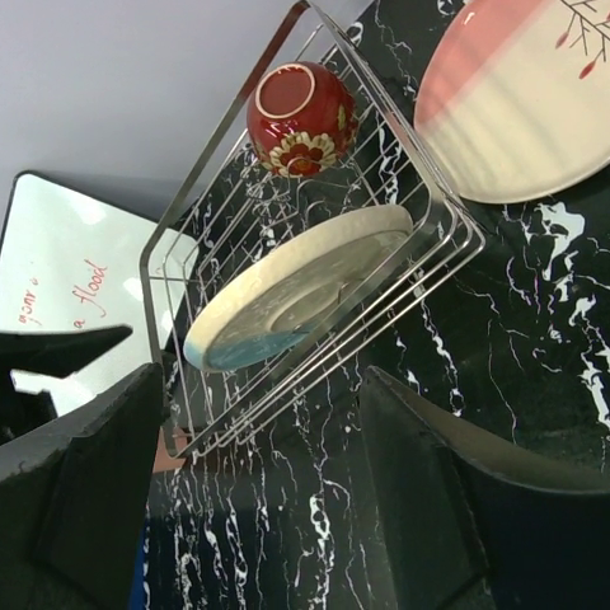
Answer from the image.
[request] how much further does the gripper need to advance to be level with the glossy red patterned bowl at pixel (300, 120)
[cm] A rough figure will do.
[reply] 35 centimeters
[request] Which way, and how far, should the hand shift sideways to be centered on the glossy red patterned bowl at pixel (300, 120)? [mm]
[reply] 39 millimeters to the right
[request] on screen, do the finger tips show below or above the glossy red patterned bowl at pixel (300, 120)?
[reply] below
